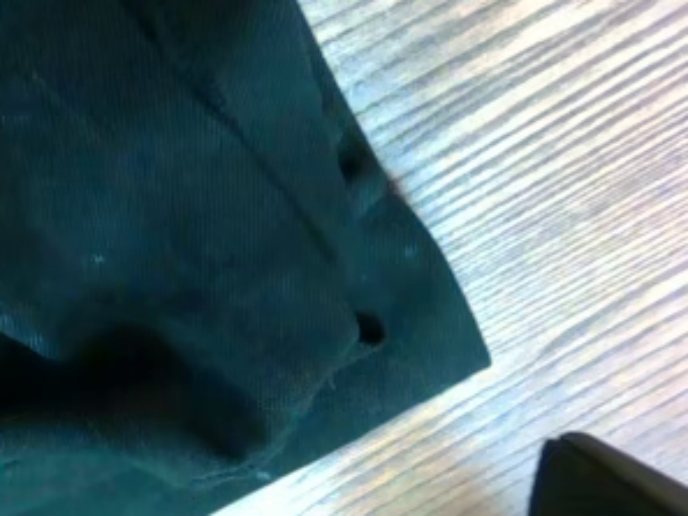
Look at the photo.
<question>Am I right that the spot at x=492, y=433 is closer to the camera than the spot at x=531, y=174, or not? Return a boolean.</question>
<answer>False</answer>
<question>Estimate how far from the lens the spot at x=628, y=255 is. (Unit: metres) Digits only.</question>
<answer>0.217</answer>
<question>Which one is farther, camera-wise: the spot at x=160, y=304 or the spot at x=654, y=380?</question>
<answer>spot at x=654, y=380</answer>
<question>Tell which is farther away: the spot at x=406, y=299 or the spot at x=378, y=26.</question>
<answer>spot at x=406, y=299</answer>
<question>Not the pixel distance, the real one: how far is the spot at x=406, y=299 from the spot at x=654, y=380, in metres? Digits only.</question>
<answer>0.114</answer>
